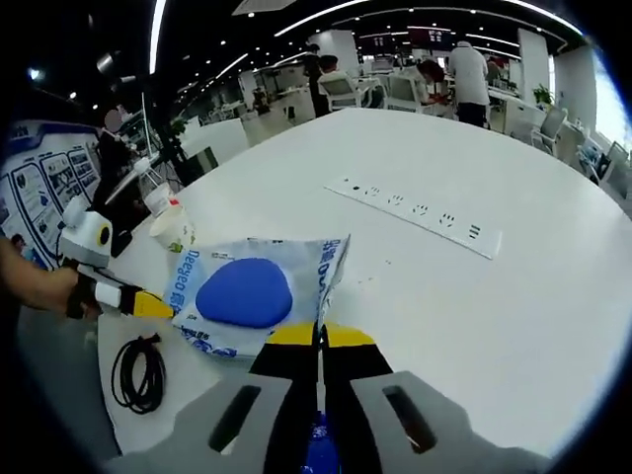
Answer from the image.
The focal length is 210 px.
[request] Point x=237, y=359 closer than 30 cm to the lens?
[reply] Yes
[request] Point x=390, y=357 closer than 29 cm to the lens?
[reply] Yes
[request] Point x=274, y=207 closer than 50 cm to the lens?
[reply] Yes
[request] Point x=351, y=221 closer than 40 cm to the lens?
[reply] Yes
